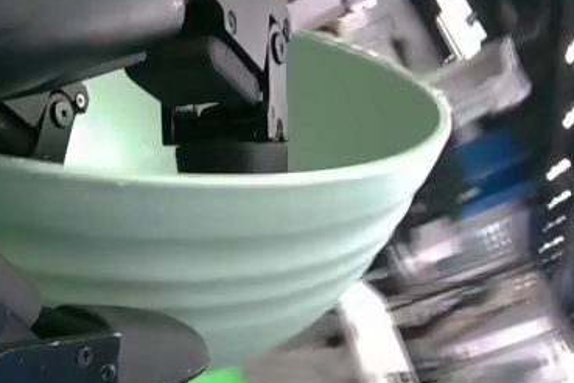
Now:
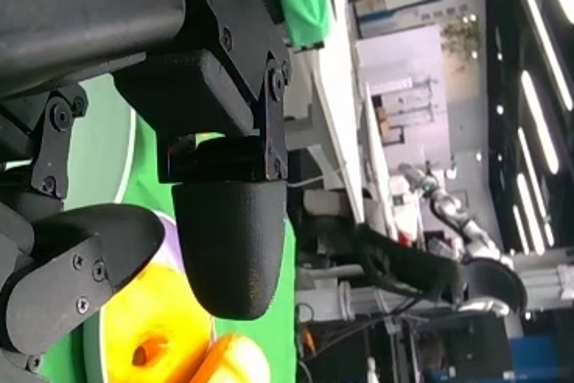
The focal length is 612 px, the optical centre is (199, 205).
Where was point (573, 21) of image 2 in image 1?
out of view
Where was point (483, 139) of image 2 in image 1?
out of view
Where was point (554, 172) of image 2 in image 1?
out of view
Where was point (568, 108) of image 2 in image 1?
out of view
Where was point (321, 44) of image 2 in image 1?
out of view
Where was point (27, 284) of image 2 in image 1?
on the gripper
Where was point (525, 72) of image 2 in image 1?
out of view
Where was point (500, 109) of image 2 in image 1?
out of view
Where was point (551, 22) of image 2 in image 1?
out of view
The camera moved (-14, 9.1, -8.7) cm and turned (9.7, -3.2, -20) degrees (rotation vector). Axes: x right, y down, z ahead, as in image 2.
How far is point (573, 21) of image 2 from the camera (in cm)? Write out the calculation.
Match in image 1: out of view, so can't triangulate
Estimated depth ≈ 550.2 cm
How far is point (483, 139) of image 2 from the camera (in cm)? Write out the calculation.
Match in image 1: out of view, so can't triangulate
Estimated depth ≈ 594.7 cm
